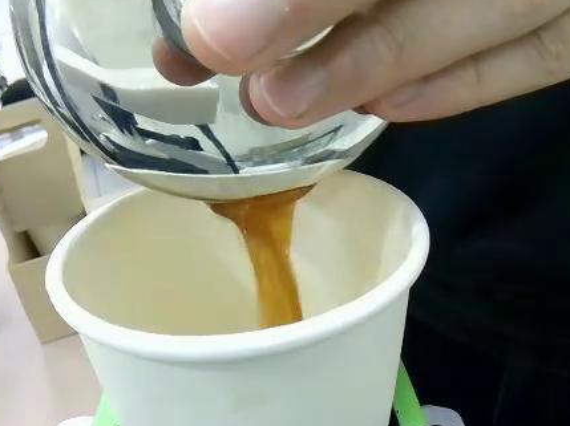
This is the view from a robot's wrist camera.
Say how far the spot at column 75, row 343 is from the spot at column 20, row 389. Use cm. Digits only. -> 7.6
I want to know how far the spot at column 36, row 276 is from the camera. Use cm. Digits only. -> 40.4
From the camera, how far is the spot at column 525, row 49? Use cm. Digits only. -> 8.7
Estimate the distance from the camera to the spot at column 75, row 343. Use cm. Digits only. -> 42.8
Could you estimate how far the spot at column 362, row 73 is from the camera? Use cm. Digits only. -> 8.4
